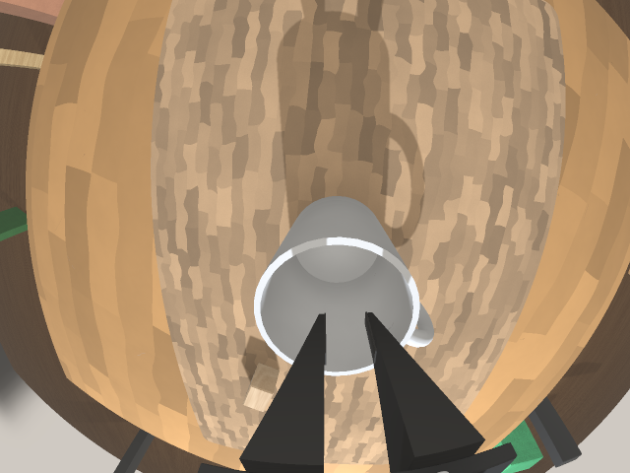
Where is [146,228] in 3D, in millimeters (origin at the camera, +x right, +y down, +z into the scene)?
(-161, -8, 220)

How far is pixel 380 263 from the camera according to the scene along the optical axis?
0.189 metres

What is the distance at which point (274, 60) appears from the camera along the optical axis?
0.170m

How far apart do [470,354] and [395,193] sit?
7.66 inches

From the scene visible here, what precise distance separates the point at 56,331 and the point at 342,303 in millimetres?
517

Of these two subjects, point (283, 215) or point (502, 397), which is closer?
point (283, 215)

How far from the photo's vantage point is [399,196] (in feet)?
0.636

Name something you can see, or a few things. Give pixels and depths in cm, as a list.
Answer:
- mug [338, 287]: 20.7 cm
- block [261, 387]: 22.3 cm

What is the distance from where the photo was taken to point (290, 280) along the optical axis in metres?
0.176

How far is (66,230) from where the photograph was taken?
0.761ft

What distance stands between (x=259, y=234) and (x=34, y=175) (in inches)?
13.73

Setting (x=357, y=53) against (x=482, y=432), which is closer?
(x=357, y=53)

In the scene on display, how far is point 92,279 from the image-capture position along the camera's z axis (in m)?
0.248

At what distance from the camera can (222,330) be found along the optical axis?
9.64 inches

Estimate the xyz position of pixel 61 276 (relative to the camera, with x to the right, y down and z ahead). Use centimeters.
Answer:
(-36.0, 5.7, 25.6)

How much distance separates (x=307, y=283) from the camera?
0.647 ft

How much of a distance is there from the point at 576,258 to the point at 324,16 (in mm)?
343

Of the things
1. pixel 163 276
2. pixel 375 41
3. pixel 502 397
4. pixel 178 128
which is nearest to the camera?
pixel 375 41
